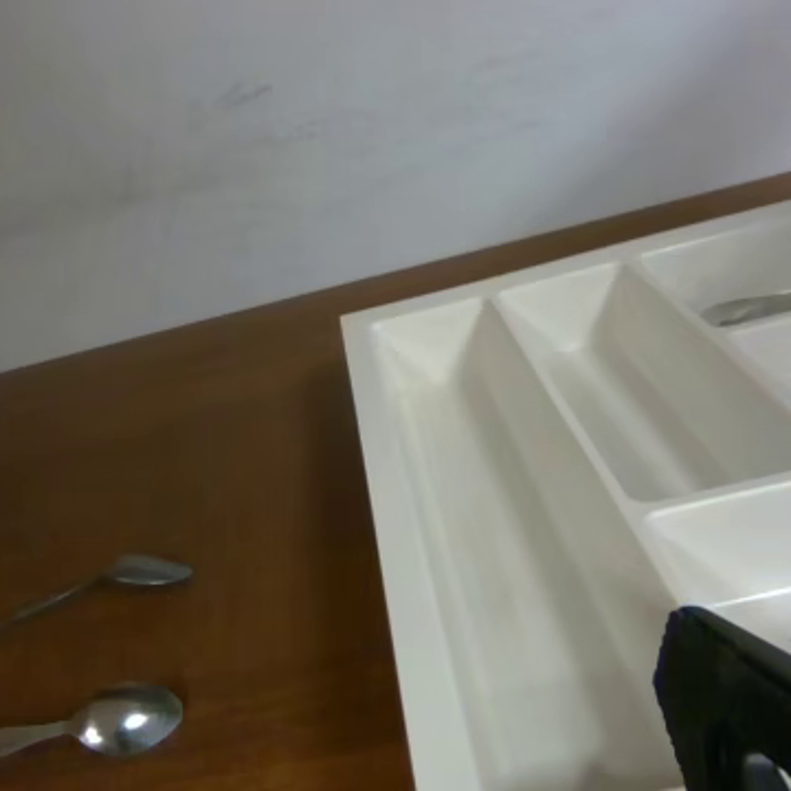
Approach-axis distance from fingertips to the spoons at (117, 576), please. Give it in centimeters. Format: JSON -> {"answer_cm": 21.7}
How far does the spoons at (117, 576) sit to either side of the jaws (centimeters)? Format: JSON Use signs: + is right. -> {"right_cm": -10.7}
